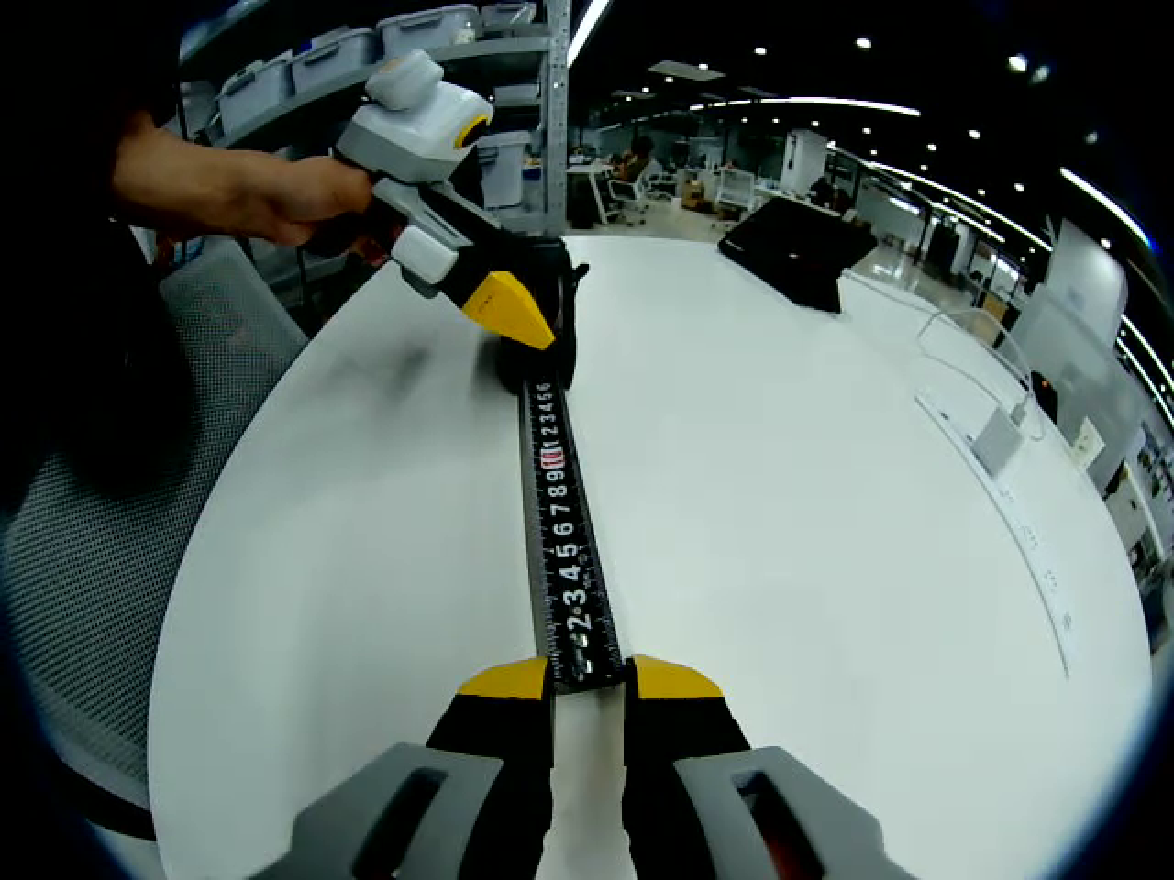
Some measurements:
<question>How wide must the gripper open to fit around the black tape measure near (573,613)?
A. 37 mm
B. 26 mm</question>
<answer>B</answer>
